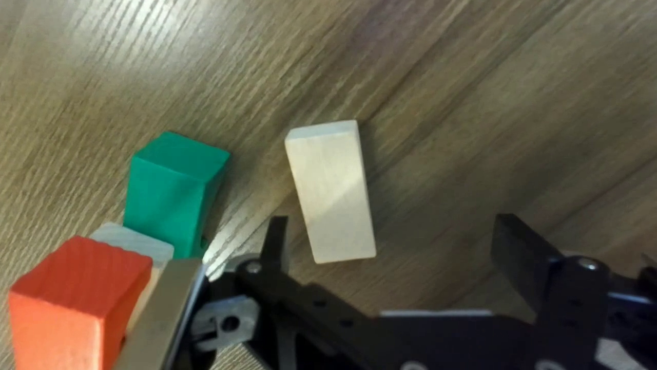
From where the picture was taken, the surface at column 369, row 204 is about 172 mm away.
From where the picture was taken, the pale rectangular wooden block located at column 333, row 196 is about 153 mm away.
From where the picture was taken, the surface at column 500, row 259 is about 152 mm away.
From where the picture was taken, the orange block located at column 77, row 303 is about 113 mm away.
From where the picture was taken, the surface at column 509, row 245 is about 142 mm away.
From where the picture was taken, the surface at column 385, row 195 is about 170 mm away.
